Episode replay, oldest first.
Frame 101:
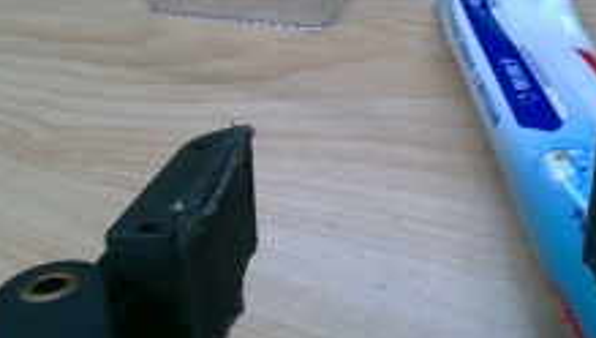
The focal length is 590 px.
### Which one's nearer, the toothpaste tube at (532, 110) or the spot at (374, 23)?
toothpaste tube at (532, 110)

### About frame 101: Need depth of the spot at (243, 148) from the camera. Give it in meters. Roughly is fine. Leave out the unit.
0.10

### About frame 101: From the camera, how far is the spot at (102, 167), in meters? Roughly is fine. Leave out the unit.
0.23

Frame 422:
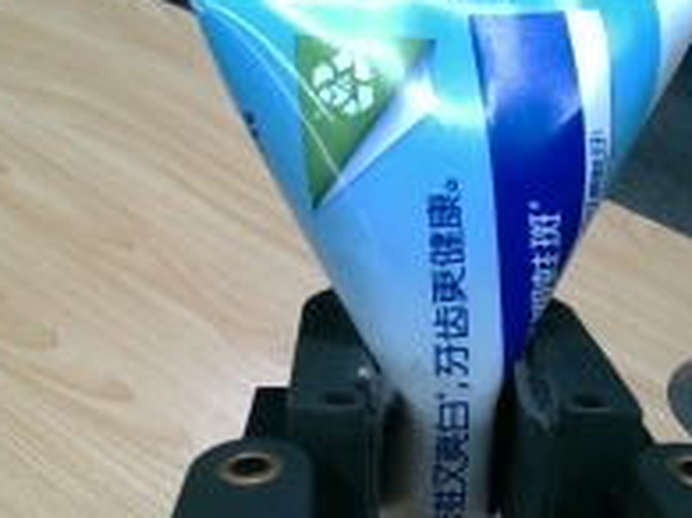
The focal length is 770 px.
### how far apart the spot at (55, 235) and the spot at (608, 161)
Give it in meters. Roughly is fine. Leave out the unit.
0.36

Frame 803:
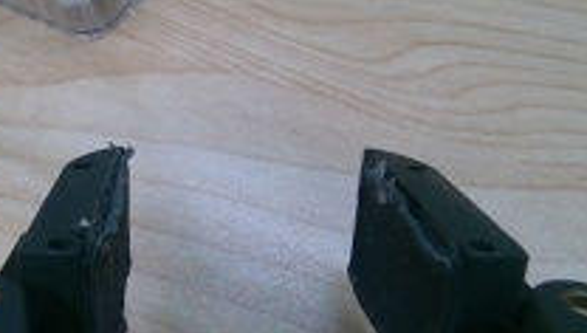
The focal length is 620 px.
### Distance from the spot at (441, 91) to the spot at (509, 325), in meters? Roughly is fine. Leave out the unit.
0.08

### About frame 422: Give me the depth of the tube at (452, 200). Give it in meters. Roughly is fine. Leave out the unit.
0.08

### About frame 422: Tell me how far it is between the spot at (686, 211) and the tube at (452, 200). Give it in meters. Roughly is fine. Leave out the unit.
1.38

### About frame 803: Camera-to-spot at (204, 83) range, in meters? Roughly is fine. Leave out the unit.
0.15

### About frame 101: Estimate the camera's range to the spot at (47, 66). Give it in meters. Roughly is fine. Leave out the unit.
0.29

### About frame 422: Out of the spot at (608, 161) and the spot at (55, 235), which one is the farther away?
spot at (55, 235)

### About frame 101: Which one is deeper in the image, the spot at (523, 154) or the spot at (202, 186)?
spot at (523, 154)

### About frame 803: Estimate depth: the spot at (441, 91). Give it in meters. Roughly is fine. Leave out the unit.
0.15

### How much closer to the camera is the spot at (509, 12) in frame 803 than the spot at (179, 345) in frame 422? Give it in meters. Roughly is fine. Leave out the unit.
0.19

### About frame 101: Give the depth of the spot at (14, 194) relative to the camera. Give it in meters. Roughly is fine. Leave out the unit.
0.23

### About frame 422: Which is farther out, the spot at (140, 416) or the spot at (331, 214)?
spot at (140, 416)

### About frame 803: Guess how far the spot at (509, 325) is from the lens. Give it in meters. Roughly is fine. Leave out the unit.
0.08

